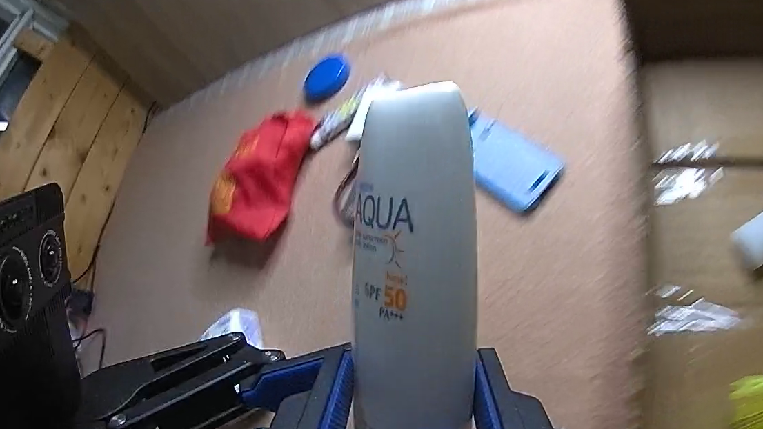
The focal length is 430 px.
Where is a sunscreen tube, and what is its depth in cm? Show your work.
Position in the image: (412, 283)
Edge pixels: (353, 273), (476, 273)
Size in pixels = 476 - 353 = 123 px
Physical size ≈ 3.2 cm
Depth = focal length × physical size / size in pixels = 430 × 3.2 / 123 = 11.2 cm
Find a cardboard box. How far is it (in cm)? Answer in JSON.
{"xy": [752, 158], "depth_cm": 16.5}
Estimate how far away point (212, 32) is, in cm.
48.4
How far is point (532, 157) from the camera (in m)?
0.237
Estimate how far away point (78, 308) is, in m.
0.548
